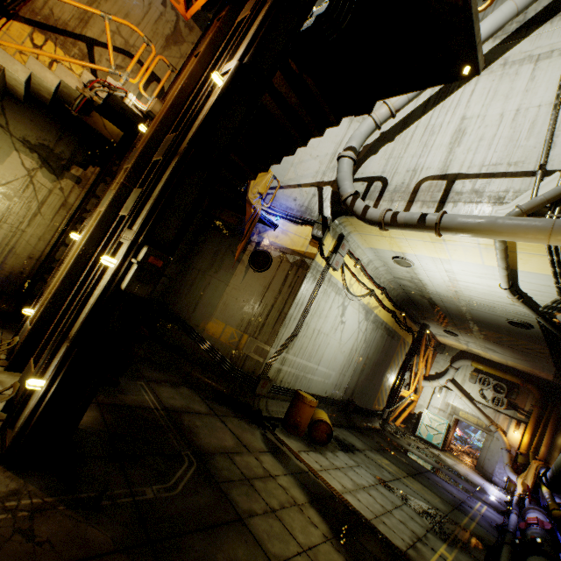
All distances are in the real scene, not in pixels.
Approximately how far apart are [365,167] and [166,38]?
23.8 ft

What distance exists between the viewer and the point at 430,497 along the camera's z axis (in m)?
9.23

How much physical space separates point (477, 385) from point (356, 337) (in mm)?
13115

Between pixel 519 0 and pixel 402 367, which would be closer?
pixel 519 0

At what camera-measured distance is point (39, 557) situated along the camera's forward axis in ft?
8.46

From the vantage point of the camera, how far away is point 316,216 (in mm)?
9977

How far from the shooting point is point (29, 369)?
3.97m

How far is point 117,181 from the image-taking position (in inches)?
230

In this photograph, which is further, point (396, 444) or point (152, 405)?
point (396, 444)

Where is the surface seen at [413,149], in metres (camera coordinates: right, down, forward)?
(4.20, -4.14, 8.87)

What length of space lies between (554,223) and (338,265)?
19.4ft

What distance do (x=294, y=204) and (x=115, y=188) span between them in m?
5.91

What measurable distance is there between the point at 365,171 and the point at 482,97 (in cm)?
365

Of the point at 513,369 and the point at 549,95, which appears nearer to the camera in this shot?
the point at 549,95

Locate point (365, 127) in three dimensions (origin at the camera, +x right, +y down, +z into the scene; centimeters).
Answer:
(267, -484, 887)

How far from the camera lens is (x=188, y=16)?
20.7ft

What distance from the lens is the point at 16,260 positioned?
7.19 meters

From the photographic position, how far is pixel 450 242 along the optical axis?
8148 mm

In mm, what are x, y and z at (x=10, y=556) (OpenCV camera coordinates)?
(-2401, 2447, 2490)

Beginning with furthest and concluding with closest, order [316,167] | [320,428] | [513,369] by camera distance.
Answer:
[513,369], [316,167], [320,428]

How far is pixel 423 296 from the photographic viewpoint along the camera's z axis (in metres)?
13.7

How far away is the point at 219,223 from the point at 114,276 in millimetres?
7049

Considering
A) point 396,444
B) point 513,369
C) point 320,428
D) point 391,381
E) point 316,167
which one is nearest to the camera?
point 320,428
